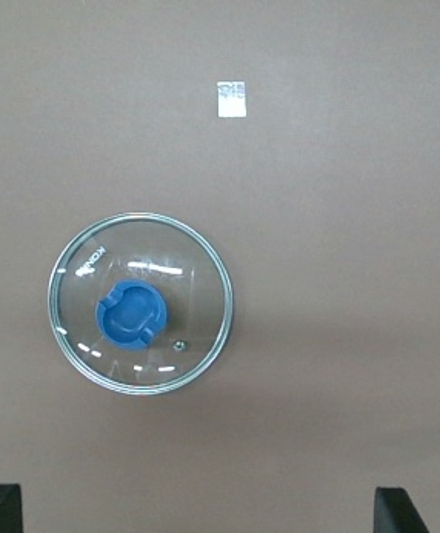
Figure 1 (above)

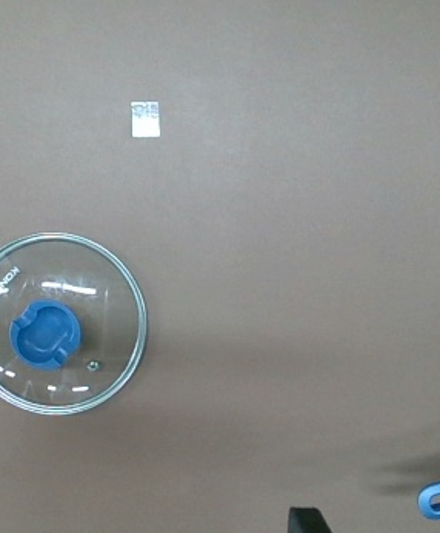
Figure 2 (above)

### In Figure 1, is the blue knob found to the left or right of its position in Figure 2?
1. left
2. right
2

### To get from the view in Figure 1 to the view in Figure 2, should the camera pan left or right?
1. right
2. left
1

